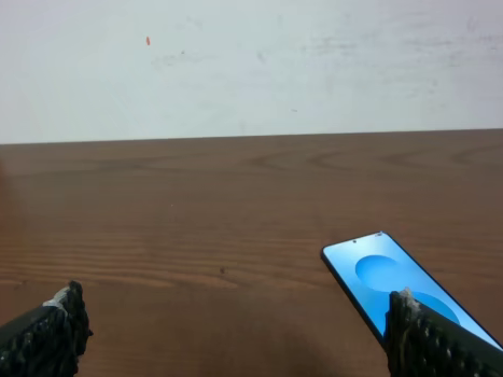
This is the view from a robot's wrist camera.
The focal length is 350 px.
Are my fingertips within 560 millimeters of the phone at (374, 268)?
A. No B. Yes
Answer:
B
